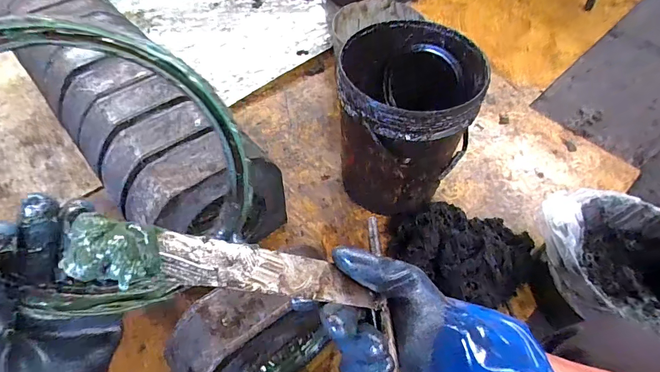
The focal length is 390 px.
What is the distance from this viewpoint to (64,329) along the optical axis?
0.286 m

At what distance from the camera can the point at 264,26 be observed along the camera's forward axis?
1.420 meters

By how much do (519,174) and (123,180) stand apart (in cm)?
100.0

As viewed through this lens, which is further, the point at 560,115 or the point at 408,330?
the point at 560,115

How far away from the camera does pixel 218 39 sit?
1.389m

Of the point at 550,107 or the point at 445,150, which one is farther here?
the point at 550,107

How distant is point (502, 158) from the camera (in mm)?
1127

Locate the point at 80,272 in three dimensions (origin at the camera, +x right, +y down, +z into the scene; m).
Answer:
(-0.141, 0.049, 0.224)

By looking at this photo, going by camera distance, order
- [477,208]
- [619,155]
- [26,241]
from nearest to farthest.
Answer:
[26,241] < [477,208] < [619,155]

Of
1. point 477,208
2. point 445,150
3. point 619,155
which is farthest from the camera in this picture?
point 619,155

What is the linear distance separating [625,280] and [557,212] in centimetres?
21.7

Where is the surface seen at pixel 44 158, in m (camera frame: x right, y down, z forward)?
(-0.783, -0.076, 1.097)

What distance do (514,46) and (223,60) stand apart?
1049 millimetres

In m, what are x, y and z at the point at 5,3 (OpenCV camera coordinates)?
(-0.820, -0.463, 1.018)

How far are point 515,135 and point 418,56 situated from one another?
1.684ft

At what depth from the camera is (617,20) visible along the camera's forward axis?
4.917 ft

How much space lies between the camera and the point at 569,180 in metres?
1.106

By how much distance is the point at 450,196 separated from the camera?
1044mm

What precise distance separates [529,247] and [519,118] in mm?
512

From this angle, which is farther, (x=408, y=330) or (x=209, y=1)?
(x=209, y=1)

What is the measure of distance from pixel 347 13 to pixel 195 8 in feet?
2.157

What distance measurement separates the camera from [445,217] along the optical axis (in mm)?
922

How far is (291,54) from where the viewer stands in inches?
52.42
